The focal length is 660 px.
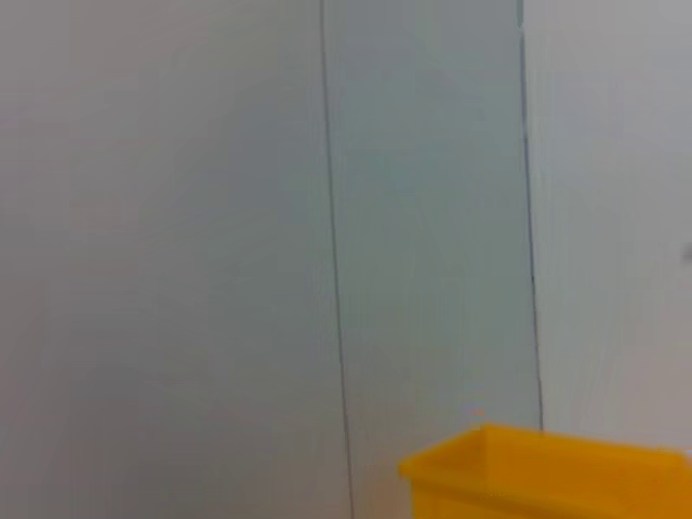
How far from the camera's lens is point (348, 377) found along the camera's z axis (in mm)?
571

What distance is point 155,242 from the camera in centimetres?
42.3

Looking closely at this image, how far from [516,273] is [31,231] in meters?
0.61

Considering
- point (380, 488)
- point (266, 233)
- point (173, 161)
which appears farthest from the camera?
point (380, 488)

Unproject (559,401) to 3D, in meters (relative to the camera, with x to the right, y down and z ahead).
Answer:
(0.292, 0.184, 0.878)

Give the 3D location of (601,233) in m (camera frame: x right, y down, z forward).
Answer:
(0.330, -0.037, 0.834)

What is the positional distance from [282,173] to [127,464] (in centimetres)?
23.5

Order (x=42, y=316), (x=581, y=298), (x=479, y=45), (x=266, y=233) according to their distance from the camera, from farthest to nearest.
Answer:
1. (x=581, y=298)
2. (x=479, y=45)
3. (x=266, y=233)
4. (x=42, y=316)

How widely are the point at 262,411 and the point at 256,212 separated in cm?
14.9

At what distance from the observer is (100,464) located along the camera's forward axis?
397 millimetres

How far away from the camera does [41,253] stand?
369mm

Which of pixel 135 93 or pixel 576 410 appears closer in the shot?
pixel 135 93

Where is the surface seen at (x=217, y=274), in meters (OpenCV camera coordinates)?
(-0.085, 0.008, 0.461)

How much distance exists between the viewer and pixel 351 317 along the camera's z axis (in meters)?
0.58

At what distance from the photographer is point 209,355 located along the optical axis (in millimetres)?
457

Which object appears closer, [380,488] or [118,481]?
[118,481]

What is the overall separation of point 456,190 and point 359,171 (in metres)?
0.17

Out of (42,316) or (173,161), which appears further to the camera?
(173,161)

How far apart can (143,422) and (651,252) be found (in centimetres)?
63.9

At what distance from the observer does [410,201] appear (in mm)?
648

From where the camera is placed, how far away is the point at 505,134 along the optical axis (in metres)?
0.81

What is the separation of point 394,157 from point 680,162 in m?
0.38

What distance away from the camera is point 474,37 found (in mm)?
747
